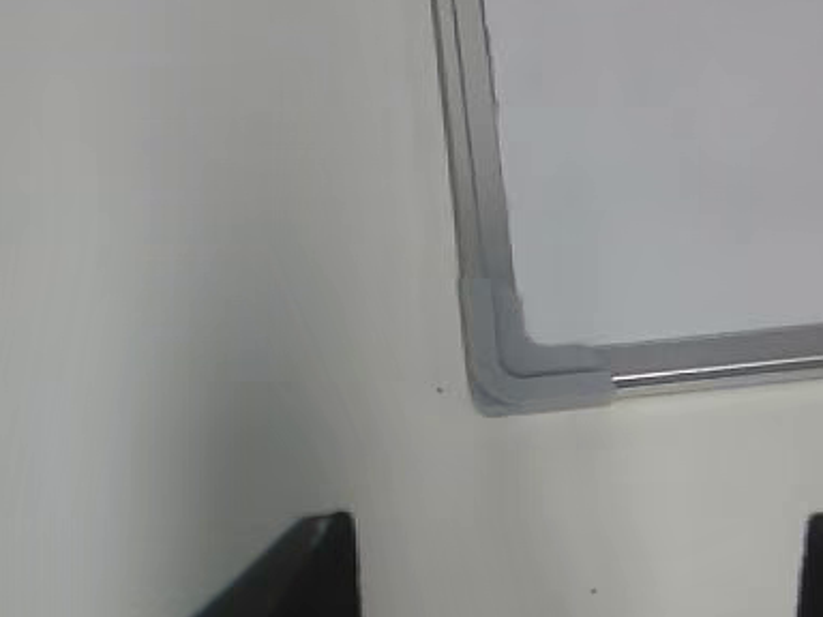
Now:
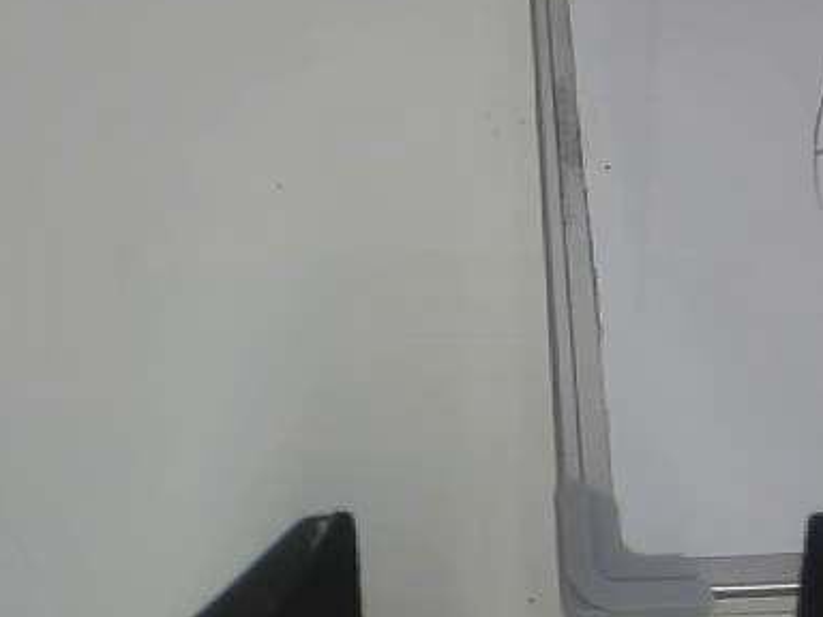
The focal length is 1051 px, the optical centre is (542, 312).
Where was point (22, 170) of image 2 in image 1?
out of view
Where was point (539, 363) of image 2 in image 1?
[433, 144]
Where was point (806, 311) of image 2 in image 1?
[711, 73]
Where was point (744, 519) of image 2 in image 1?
[645, 305]
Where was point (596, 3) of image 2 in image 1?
out of view
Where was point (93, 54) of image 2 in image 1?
out of view
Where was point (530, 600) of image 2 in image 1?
[439, 398]
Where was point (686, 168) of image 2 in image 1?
out of view
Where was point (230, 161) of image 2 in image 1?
out of view
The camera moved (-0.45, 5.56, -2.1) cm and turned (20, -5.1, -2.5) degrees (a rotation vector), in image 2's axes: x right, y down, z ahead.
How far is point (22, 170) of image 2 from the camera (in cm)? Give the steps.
Match in image 1: out of view, so can't triangulate
Depth ≈ 49.3 cm
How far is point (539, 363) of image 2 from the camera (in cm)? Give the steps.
Match in image 1: (433, 144)
Lens distortion: small
Corrected for the turn = (433, 144) rotated by (-20, 5.1, 2.5) degrees = (527, 512)
Disparity in y = 512 - 363 = 149 px
Pixels from centre = 512 - 312 = 200 px
Depth = (focal length · move down - pixels from centre · move ahead) / disparity = (1051 · 5.56 - 200 · (-2.1)) / 149 = (5843.56 - (-420)) / 149 = 6263.56 / 149 = 42.0 cm
